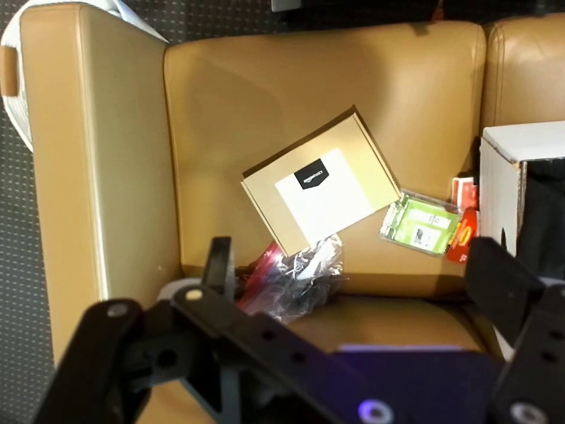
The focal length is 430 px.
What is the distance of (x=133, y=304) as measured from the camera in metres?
0.110

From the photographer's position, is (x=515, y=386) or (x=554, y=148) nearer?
(x=515, y=386)

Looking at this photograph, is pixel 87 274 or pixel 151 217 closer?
pixel 87 274

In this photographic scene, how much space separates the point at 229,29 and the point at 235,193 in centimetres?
43.2

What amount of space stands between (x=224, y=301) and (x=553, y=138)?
60.9 centimetres

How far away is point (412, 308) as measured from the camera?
79.4 cm

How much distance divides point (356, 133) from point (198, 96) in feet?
1.046

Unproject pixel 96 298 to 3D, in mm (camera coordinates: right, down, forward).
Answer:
(-280, 130, 643)

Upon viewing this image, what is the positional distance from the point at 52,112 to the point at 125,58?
15.6 centimetres

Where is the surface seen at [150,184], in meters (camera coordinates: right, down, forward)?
(-0.239, -0.051, 0.774)

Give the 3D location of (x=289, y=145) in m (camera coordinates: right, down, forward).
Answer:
(0.012, -0.126, 0.813)

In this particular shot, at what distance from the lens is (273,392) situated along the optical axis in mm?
84

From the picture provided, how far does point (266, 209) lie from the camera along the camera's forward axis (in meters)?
0.783

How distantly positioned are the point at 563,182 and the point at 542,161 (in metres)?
0.034

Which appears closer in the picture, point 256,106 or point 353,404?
point 353,404

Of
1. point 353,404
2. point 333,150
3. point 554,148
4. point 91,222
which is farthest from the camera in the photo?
point 333,150

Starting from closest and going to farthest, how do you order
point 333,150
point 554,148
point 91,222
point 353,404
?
point 353,404, point 554,148, point 91,222, point 333,150

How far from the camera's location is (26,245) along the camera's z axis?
1.254 meters

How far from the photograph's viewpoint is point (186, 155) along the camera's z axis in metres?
0.861

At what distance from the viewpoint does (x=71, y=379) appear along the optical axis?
0.084 meters

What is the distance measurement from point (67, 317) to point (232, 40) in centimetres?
56.2

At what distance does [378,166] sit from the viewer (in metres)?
0.723

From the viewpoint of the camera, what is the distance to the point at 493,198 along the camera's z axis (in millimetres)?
639
